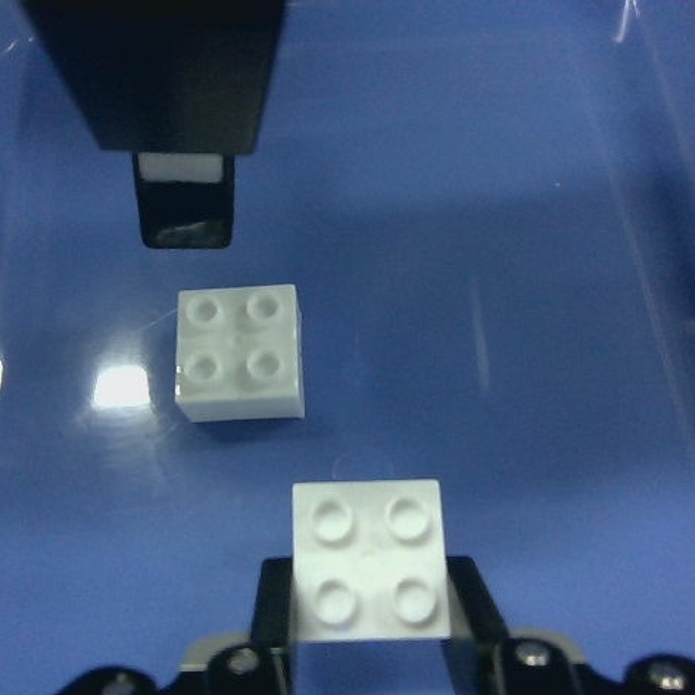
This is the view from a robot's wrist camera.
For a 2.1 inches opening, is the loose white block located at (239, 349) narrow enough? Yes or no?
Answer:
Yes
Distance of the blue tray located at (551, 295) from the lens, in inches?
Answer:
7.9
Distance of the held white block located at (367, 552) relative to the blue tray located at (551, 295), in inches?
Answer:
4.0
